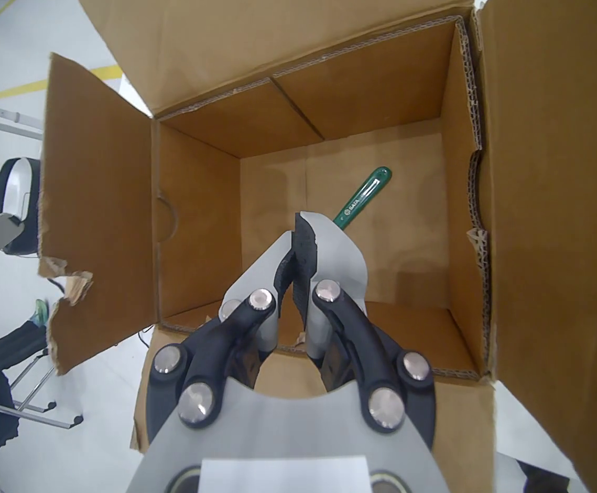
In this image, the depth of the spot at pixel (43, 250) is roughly 6.0 in.
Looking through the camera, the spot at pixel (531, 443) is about 10.2 in away.
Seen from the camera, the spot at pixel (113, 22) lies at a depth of 7.7 in.
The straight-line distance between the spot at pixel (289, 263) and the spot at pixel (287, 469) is 2.9 in.
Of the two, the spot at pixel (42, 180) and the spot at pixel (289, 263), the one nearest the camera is the spot at pixel (289, 263).
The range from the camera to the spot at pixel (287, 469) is 1.9 in.
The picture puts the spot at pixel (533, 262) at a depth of 4.4 in.
